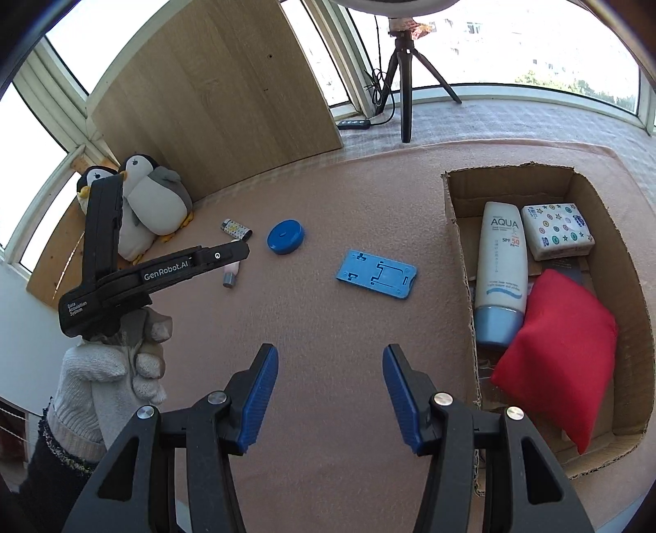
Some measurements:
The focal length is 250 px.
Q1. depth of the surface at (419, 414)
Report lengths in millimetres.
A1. 69 mm

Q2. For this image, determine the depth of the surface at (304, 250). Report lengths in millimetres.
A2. 306 mm

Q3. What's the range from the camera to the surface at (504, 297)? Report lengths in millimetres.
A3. 159 mm

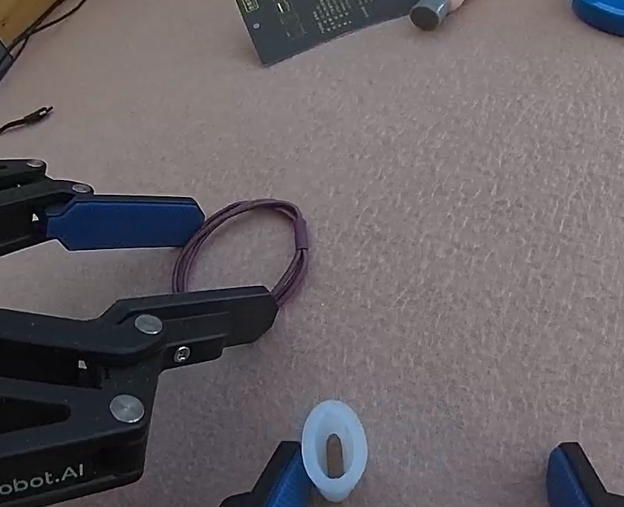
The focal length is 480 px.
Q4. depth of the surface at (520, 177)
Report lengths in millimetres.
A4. 151 mm

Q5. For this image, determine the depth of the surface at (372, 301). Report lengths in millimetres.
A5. 144 mm

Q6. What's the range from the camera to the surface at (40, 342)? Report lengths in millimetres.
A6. 88 mm

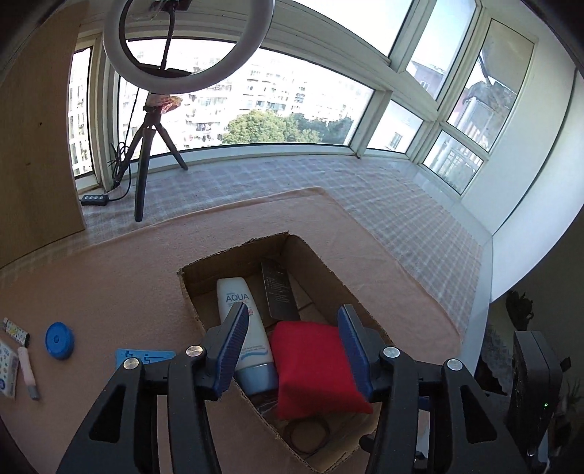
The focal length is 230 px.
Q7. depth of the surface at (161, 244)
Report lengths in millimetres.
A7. 305 mm

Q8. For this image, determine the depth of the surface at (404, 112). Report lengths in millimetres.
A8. 924 mm

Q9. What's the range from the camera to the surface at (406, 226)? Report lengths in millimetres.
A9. 590 mm

